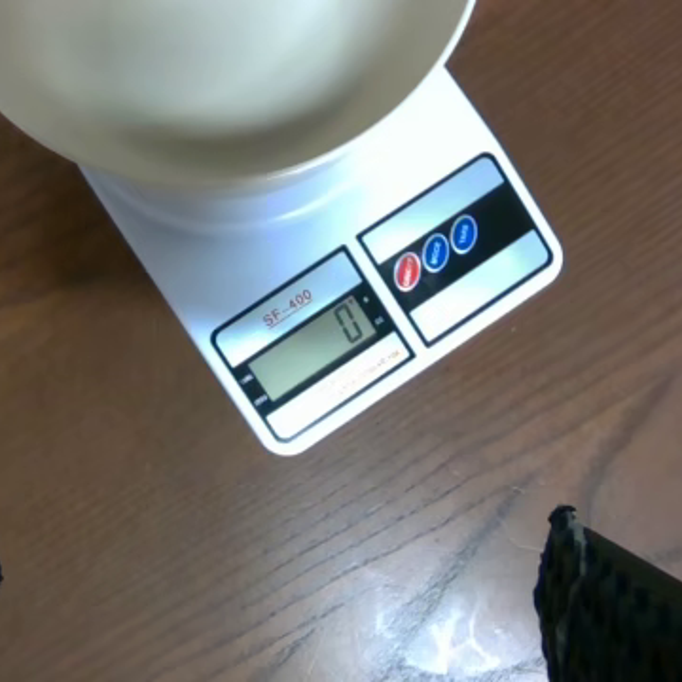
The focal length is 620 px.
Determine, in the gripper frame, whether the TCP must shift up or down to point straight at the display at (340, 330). down
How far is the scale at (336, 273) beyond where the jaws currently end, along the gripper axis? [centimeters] 16.9 cm
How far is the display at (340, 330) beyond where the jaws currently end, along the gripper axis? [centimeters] 15.9 cm
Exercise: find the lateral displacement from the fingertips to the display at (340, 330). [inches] right by 1.1 in
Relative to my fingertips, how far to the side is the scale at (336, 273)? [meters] right by 0.027 m
